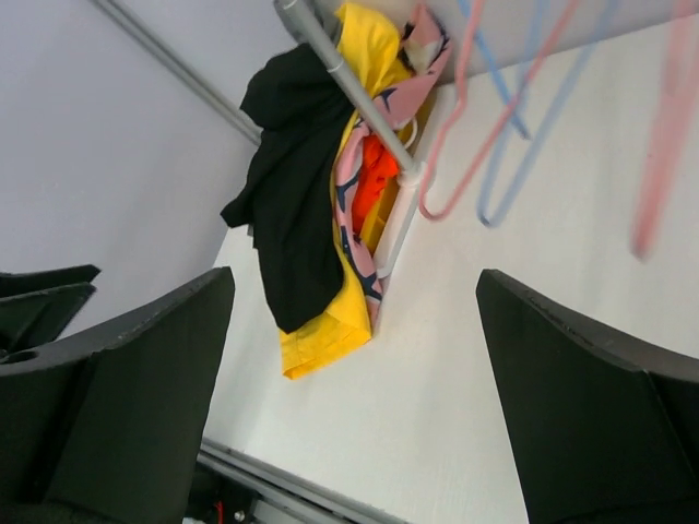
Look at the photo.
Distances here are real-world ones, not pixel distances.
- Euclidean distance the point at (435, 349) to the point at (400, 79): 40.9 cm
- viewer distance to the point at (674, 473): 6.1 cm
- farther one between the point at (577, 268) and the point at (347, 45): The point at (347, 45)
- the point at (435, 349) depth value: 54.9 cm
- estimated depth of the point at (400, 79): 62.9 cm
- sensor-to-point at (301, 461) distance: 60.1 cm
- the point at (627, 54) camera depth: 57.5 cm
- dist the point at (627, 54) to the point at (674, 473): 69.6 cm
